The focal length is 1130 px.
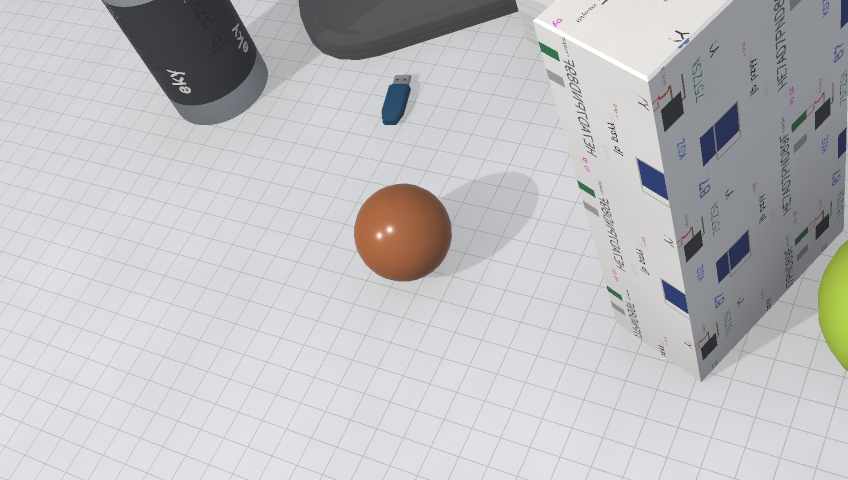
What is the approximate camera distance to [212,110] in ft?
1.795

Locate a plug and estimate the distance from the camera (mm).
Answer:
(396, 100), 523 mm

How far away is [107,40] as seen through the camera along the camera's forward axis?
0.618 meters

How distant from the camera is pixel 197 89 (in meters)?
0.535

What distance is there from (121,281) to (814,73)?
316mm

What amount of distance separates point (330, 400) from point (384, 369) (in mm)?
25

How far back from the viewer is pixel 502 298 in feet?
1.477

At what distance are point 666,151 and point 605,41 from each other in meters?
0.036

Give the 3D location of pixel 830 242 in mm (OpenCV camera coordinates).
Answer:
(152, 1, 422)

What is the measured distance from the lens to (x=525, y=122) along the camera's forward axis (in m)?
0.500

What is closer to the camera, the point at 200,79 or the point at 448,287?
the point at 448,287

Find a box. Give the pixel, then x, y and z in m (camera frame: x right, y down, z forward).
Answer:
(702, 155), at (0.079, -0.024, 0.318)

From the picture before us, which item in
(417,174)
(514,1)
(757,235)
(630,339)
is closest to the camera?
(757,235)

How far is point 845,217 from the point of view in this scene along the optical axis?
428 mm

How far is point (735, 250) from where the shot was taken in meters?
0.367

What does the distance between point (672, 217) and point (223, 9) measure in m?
0.275

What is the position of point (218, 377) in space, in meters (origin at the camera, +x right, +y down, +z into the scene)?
(-0.085, 0.057, 0.467)

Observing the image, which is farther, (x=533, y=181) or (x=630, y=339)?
(x=533, y=181)

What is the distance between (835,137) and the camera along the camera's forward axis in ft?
1.231
